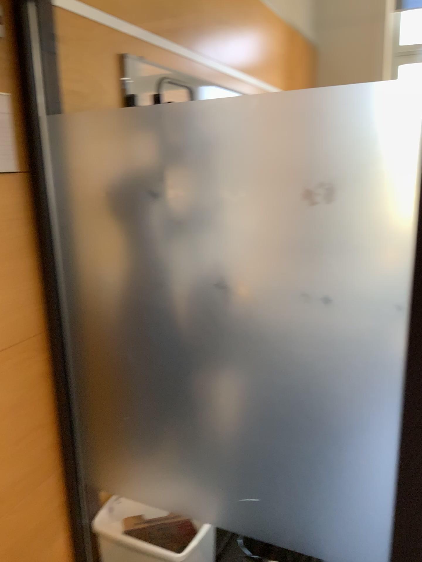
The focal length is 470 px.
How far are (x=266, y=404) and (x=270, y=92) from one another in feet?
2.66

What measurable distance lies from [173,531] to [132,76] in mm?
1683

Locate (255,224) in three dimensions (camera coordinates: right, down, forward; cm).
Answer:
(11, -13, 118)

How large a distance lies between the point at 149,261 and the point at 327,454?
0.72 m

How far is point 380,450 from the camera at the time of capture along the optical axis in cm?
115

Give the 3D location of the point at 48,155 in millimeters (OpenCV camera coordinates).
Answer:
(-475, -350, 1385)

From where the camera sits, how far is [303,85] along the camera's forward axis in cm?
382

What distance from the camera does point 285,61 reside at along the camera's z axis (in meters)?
3.20

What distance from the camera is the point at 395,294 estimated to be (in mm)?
1060

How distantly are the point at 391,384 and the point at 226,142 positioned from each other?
0.70 meters

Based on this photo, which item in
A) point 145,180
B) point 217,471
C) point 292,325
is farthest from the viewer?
point 217,471

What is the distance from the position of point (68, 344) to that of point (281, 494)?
799 millimetres

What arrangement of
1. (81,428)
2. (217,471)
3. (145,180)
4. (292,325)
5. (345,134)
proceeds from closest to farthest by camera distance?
1. (345,134)
2. (292,325)
3. (145,180)
4. (217,471)
5. (81,428)

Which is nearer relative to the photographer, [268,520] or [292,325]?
[292,325]

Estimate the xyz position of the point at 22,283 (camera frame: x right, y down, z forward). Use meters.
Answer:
(-0.57, 0.03, 1.44)

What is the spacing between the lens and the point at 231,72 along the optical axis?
2621mm

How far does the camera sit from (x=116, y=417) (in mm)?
1549

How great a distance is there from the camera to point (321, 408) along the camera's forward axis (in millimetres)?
1217

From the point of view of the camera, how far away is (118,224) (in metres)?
1.42

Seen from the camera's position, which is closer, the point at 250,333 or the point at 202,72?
the point at 250,333

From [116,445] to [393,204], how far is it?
3.77ft

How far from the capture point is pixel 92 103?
1617 millimetres

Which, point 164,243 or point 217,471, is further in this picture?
point 217,471
